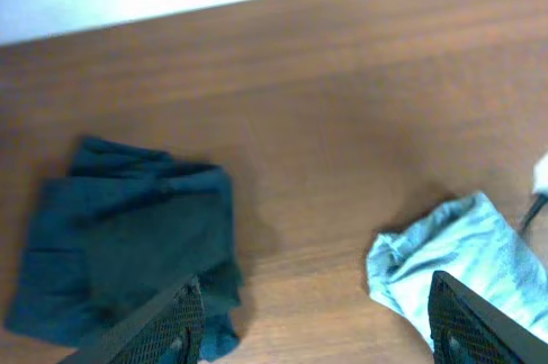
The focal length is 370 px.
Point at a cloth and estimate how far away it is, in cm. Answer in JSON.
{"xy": [131, 223], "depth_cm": 43.4}
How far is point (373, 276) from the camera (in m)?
0.462
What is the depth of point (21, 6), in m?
0.512
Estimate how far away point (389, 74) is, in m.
0.529
